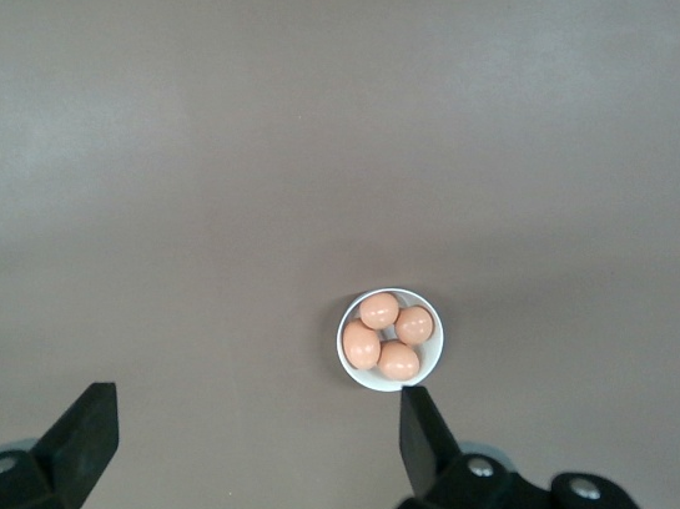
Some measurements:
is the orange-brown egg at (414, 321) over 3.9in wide Nope.
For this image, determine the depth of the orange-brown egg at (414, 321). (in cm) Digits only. 53.5
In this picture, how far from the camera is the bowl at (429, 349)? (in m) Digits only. 0.548
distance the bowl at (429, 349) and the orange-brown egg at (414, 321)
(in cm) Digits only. 4.3
